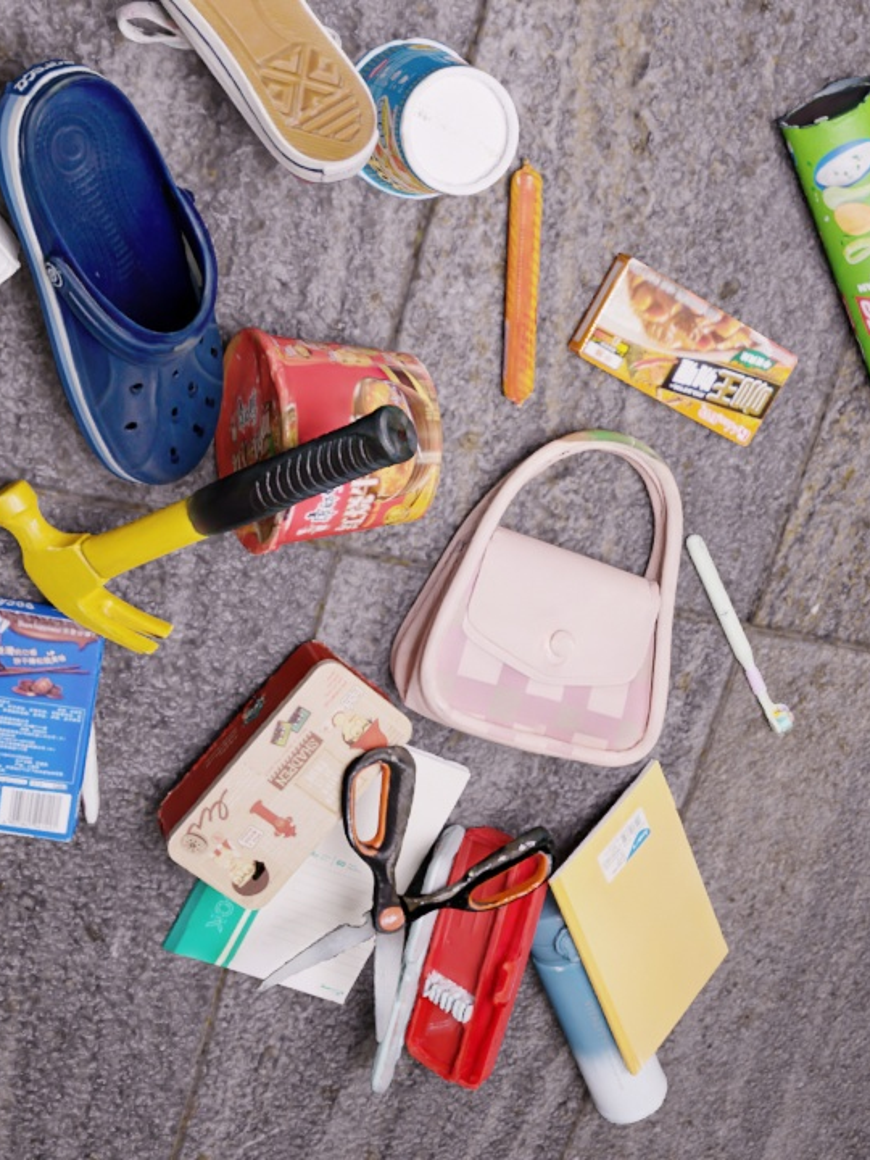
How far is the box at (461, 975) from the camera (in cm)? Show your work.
Opposite edges: (459, 826), (385, 1090)
Physical size ~ 20.4 cm
Apparent size = sqrt((459 - 385)**2 + (1090 - 826)**2) = 274 px
Focal length ~ 1480 px
Distance from the camera = focal length * physical size / apparent size = 1480 * 20.4 / 274 = 110.2 cm
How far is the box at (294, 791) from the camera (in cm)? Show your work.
Opposite edges: (364, 678), (194, 876)
Physical size ~ 17.8 cm
Apparent size = sqrt((364 - 194)**2 + (876 - 678)**2) = 261 px
Distance from the camera = focal length * physical size / apparent size = 1480 * 17.8 / 261 = 100.9 cm
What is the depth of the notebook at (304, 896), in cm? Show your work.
Opposite edges: (417, 749), (282, 986)
Physical size ~ 20.0 cm
Apparent size = sqrt((417 - 282)**2 + (986 - 749)**2) = 273 px
Distance from the camera = focal length * physical size / apparent size = 1480 * 20.0 / 273 = 108.4 cm
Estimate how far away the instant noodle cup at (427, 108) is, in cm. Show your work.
Opposite edges: (378, 119), (518, 119)
Physical size ~ 8.4 cm
Apparent size = 518 - 378 = 140 px
Distance from the camera = focal length * physical size / apparent size = 1480 * 8.4 / 140 = 88.8 cm
